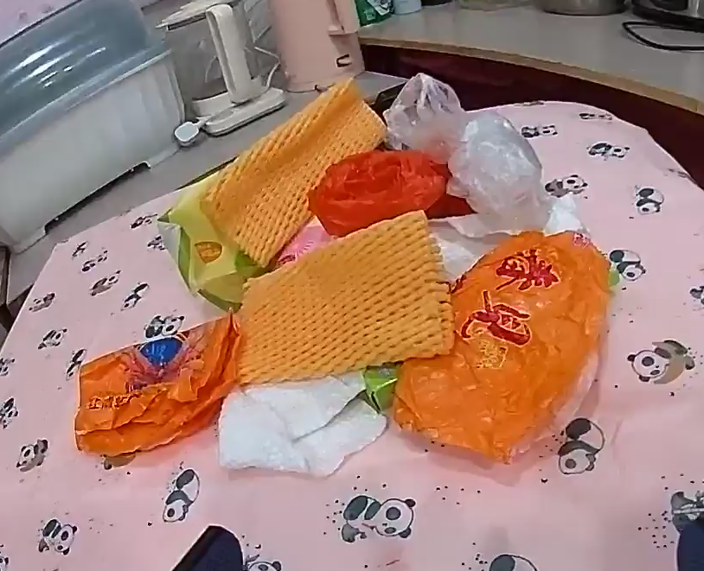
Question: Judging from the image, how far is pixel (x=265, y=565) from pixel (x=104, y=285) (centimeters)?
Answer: About 36.7 centimeters, straight-line.

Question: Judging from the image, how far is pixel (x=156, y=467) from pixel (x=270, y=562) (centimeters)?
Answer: About 10.8 centimeters, straight-line.

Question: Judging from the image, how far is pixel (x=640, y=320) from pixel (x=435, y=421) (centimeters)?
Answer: About 14.4 centimeters, straight-line.

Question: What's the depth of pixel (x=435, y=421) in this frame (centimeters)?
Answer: Somewhere near 23.8 centimeters.

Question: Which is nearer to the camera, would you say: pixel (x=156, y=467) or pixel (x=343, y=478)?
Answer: Pixel (x=343, y=478), I think.

